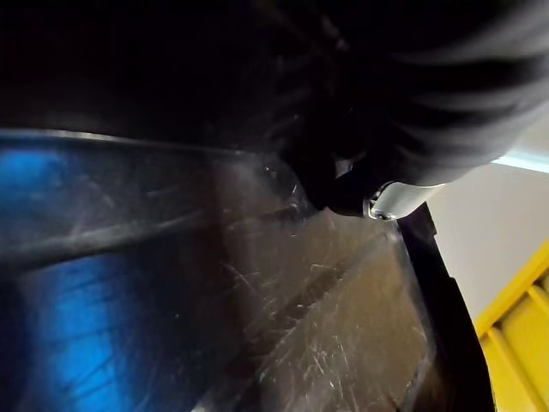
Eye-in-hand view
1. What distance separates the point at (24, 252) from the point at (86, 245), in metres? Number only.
0.012
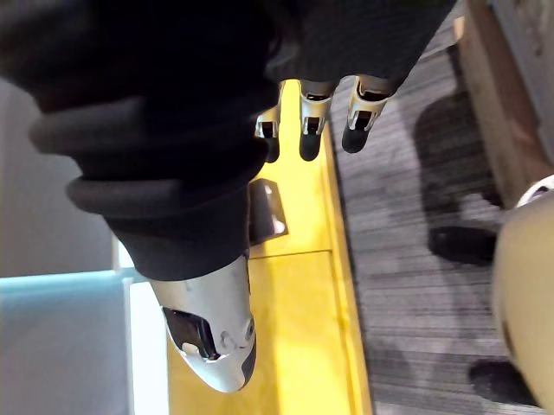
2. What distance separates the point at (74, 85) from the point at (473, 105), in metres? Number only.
0.685
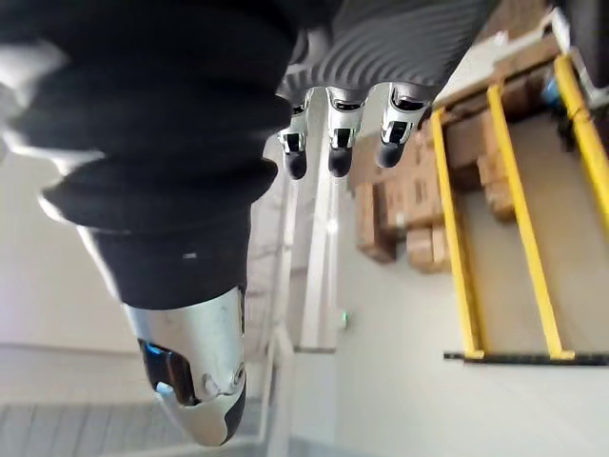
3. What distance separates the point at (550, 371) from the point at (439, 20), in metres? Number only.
1.352
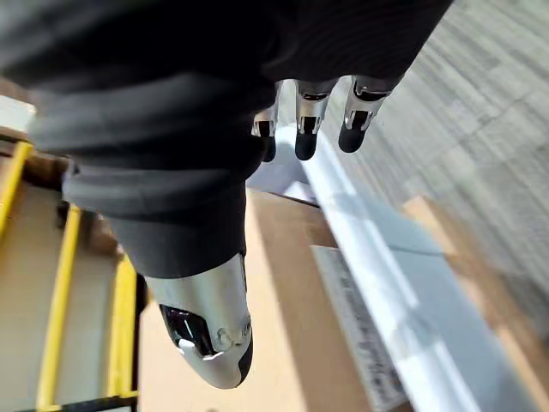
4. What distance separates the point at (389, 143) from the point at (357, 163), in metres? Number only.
0.110
